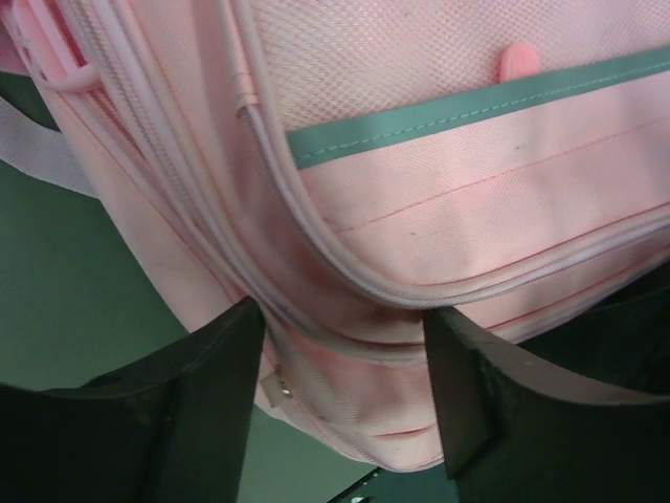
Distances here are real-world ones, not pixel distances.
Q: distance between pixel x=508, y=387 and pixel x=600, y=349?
13.3 centimeters
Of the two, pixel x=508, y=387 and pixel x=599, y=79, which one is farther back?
Pixel x=599, y=79
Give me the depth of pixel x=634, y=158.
14.9 centimeters
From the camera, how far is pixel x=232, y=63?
9.4 centimeters
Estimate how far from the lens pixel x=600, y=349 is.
17.4 centimeters
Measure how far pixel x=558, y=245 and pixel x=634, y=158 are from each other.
4.9 centimeters
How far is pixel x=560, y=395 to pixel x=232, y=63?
9.3 centimeters
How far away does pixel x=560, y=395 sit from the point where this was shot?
6.0 centimeters
